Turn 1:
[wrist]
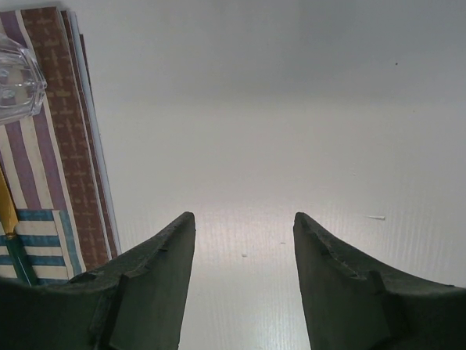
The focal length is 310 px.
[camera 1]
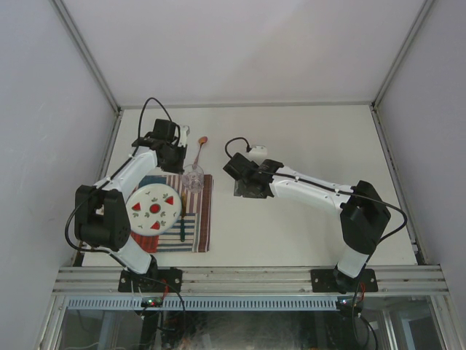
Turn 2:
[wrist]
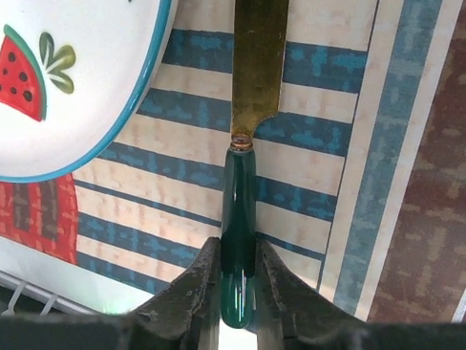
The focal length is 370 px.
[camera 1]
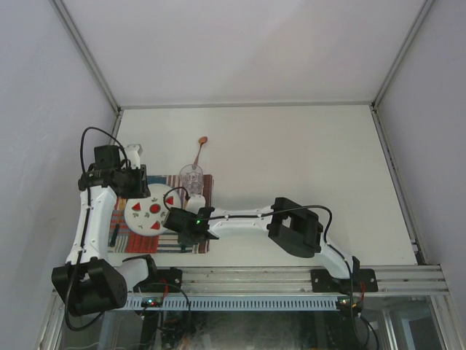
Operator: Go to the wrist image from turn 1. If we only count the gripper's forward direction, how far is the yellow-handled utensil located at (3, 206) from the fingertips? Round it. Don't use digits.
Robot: Seven centimetres.
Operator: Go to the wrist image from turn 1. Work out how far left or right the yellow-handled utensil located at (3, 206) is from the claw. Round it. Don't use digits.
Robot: Twenty-two centimetres to the left.
